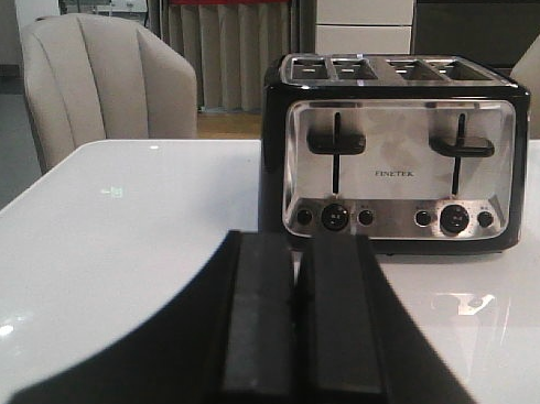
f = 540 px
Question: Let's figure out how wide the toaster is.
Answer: 24.6 cm

